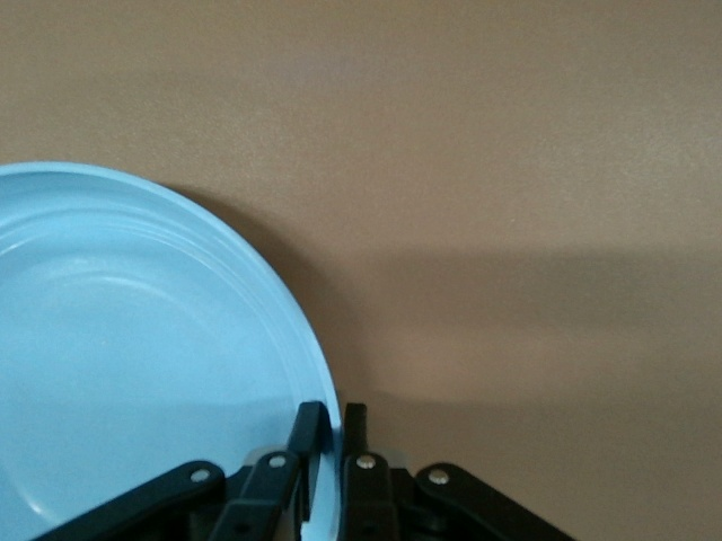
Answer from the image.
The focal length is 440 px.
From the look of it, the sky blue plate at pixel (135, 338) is 16.6 centimeters from the camera.
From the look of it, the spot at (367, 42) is 15.9 centimeters from the camera.
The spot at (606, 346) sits 17.0 centimeters from the camera.
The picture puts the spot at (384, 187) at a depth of 16.5 centimeters.
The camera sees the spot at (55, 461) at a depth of 17.3 centimeters.
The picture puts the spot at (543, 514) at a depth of 17.9 centimeters.
